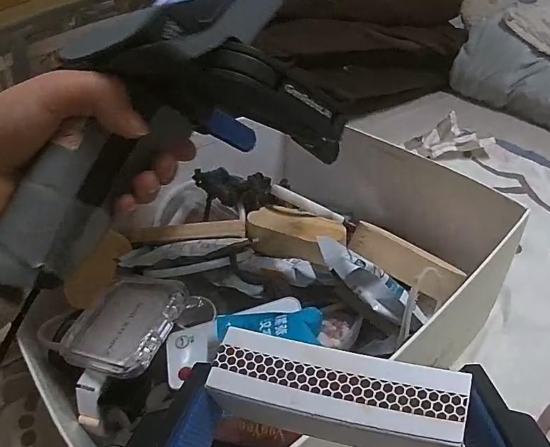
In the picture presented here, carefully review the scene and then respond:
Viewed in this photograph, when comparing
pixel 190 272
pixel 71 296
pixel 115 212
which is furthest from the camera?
pixel 71 296

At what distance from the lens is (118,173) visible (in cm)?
18.6

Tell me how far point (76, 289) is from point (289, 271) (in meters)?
0.16

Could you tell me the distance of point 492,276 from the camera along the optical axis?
0.820 feet

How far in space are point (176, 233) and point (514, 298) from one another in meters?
0.30

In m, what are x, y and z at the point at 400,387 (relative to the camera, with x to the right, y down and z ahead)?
(0.029, 0.038, 0.092)

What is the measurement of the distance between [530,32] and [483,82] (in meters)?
0.15

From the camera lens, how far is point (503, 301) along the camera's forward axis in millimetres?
338

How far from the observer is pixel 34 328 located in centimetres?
28.1

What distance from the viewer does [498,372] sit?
275mm

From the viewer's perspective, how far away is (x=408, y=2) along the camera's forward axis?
70.0 centimetres

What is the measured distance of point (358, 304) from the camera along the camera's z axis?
253 millimetres

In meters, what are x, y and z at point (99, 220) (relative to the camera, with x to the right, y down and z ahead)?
(-0.080, -0.003, 0.184)

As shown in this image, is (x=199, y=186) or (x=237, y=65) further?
(x=199, y=186)

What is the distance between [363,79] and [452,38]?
0.900ft

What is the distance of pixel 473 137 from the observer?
0.55 metres

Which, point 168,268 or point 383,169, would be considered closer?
point 168,268

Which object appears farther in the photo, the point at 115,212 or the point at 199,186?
the point at 199,186

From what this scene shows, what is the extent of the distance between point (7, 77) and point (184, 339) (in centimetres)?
48.5

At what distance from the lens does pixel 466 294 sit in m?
0.21

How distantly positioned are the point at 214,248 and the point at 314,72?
41.5 centimetres

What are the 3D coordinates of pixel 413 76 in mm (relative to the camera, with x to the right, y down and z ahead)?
(258, -287, 765)

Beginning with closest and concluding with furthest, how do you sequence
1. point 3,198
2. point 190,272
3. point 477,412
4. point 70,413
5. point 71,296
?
point 477,412 → point 3,198 → point 70,413 → point 190,272 → point 71,296
